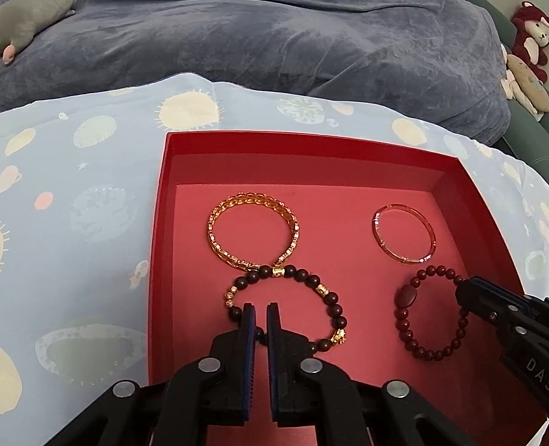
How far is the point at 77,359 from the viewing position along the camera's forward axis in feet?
0.37

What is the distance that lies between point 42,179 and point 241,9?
74.3 centimetres

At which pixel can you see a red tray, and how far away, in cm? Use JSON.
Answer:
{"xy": [305, 143], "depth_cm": 18.2}

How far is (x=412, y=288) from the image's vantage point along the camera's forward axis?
0.17 meters

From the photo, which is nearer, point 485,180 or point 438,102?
point 485,180

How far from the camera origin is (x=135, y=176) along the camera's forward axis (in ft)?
0.63

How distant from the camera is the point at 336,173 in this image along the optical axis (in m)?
0.21

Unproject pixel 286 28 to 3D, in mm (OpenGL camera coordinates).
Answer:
(37, 508, -598)

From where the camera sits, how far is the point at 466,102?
0.74 m

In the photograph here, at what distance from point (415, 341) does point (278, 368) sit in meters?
0.12

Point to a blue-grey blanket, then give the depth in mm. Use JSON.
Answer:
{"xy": [260, 26], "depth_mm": 582}

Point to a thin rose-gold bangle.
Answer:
(404,234)

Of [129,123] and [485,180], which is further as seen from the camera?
[485,180]

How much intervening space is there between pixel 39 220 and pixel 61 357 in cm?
10.6

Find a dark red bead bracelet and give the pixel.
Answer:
(432, 313)

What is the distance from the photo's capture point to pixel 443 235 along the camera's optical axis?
0.712ft

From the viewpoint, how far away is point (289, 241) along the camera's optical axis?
0.600 ft

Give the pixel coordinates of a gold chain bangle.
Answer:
(253, 234)

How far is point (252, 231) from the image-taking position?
183 mm

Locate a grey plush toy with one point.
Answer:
(25, 17)

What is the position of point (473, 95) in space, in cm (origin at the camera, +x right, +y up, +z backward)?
(72.6, 47.4, -74.1)

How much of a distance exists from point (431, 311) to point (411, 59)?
0.83 metres

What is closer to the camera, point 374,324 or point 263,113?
point 374,324
